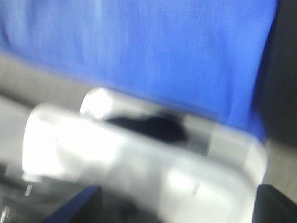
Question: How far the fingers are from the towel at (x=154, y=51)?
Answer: About 0.176 metres from the towel at (x=154, y=51).

